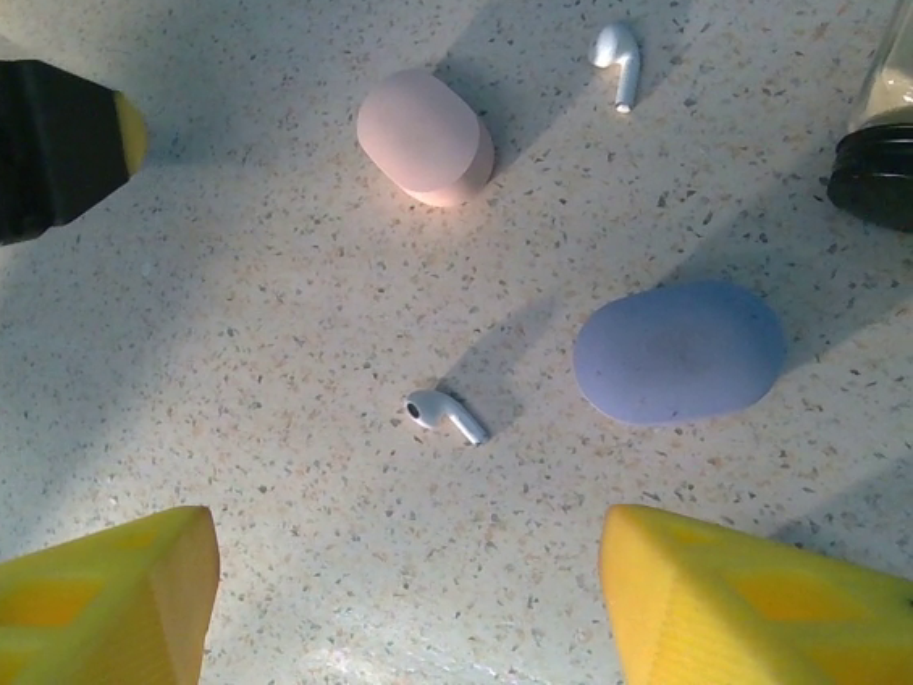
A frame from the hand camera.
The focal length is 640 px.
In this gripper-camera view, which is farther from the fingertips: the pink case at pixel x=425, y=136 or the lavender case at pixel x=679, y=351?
the pink case

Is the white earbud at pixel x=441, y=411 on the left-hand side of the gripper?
no

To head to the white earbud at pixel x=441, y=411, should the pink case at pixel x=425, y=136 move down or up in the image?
down

